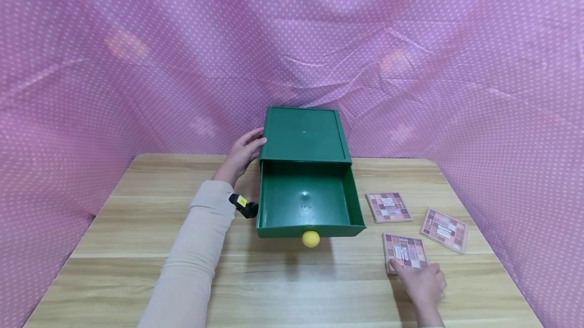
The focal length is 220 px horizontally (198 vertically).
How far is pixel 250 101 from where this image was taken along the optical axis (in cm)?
58.8

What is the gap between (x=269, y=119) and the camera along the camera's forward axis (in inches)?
20.48

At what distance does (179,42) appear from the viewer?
1.459 ft

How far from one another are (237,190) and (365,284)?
0.405 m

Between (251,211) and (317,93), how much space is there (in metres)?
0.361

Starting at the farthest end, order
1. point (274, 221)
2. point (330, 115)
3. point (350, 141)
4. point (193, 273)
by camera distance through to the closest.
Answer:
point (350, 141) > point (330, 115) > point (274, 221) > point (193, 273)

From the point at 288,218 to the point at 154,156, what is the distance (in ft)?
1.755

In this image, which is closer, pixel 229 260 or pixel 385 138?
pixel 229 260

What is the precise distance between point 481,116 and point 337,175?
1.415 ft

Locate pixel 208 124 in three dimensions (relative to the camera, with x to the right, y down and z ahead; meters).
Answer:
(-0.253, -0.130, 0.634)

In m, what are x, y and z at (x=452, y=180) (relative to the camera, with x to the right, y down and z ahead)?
(0.508, 0.058, 0.710)

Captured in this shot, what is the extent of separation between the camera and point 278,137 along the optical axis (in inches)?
18.75

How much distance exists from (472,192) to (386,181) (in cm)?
24.2

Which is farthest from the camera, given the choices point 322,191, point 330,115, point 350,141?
point 350,141

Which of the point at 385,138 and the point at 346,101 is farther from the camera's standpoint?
the point at 385,138

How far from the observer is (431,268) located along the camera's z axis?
453 mm

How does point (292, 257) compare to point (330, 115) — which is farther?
point (330, 115)

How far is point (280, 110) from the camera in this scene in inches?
22.93

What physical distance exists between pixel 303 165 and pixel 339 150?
0.302 ft

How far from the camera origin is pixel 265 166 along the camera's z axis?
0.493 metres

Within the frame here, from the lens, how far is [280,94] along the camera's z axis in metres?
0.565

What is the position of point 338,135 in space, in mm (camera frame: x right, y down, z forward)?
(99, -74, 502)

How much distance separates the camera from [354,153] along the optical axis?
75.0cm
